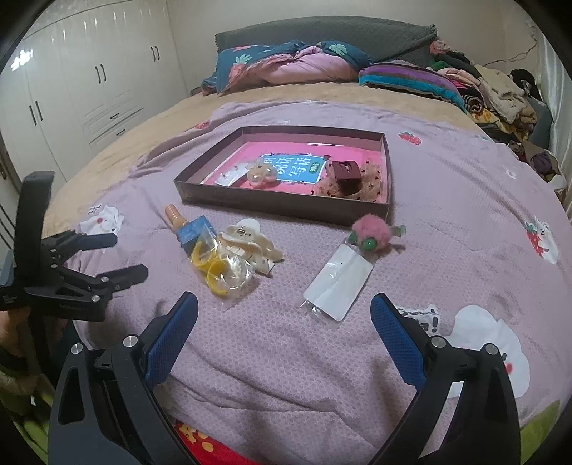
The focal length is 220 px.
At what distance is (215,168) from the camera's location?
1.279 ft

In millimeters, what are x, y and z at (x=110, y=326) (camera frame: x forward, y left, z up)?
(185, 208, -110)

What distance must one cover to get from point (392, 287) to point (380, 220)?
0.221 feet

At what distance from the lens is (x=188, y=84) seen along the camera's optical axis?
2.232 meters

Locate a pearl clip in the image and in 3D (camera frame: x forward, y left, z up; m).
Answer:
[263,174], at (0.311, 0.030, 0.089)

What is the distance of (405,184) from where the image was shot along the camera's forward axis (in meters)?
0.289

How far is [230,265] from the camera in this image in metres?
0.213

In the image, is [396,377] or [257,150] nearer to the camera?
[396,377]

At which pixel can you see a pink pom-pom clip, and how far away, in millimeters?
[370,233], 203 millimeters

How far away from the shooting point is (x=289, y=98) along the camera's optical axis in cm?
79.9

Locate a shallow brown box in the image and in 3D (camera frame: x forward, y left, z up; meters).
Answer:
[279, 207], at (0.263, 0.006, 0.033)

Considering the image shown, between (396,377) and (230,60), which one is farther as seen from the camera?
(230,60)

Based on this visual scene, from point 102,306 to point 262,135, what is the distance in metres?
0.432

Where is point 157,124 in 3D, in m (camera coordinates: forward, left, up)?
(0.924, 0.674, 0.590)

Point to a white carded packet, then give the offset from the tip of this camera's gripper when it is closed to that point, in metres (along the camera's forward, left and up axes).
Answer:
[338,283], offset (0.059, -0.047, -0.006)

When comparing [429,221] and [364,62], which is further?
[364,62]

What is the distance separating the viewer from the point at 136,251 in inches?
10.38

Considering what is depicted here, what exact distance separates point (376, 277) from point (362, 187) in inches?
4.45

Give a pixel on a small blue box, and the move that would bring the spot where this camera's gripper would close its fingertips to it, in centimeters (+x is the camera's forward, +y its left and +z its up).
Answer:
(195, 229), offset (11.9, 10.7, 4.3)

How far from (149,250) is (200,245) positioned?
0.094 m

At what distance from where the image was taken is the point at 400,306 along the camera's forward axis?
0.169m

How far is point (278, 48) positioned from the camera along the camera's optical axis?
1.010m
